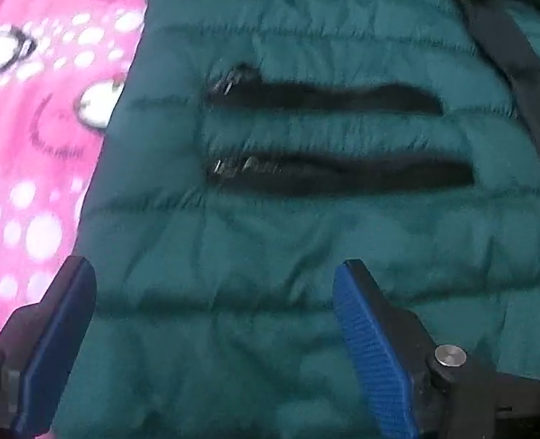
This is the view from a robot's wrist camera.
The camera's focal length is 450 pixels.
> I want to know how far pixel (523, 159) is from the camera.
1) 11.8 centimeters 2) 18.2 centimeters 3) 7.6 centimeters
2
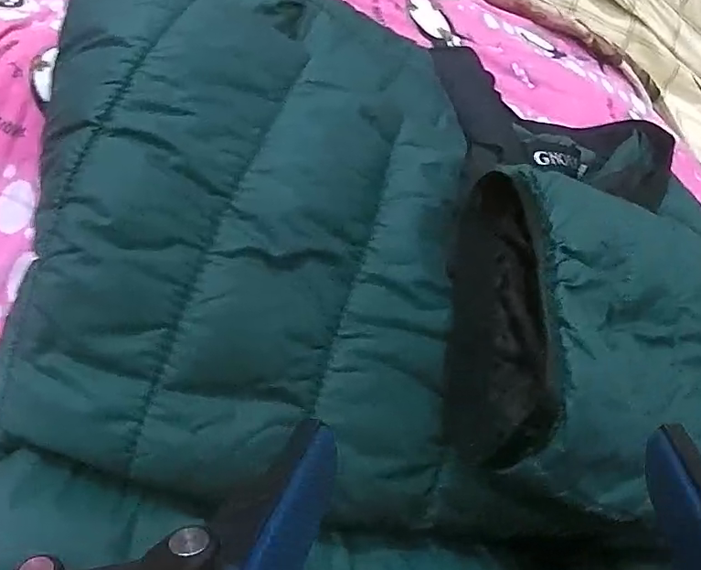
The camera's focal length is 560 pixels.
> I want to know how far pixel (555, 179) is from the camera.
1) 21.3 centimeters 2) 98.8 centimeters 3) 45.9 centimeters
1
